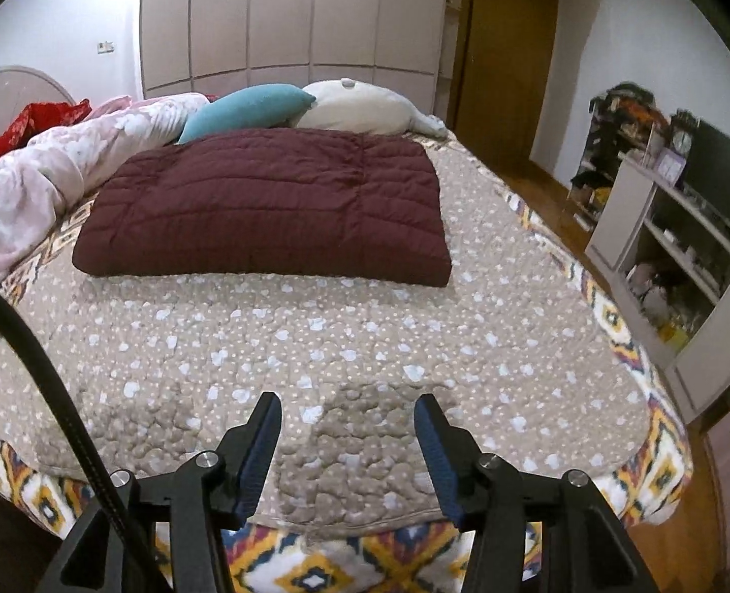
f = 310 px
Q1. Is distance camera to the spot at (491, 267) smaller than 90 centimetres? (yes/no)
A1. Yes.

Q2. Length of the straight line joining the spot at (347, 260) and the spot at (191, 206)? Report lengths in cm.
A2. Around 18.7 centimetres.

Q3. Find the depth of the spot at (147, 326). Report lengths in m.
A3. Maybe 0.272 metres.

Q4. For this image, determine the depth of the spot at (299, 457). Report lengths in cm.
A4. Approximately 19.6 centimetres.

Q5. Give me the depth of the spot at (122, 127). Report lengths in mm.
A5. Depth: 616 millimetres.

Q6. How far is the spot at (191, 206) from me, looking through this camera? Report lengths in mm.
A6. About 298 millimetres from the camera.

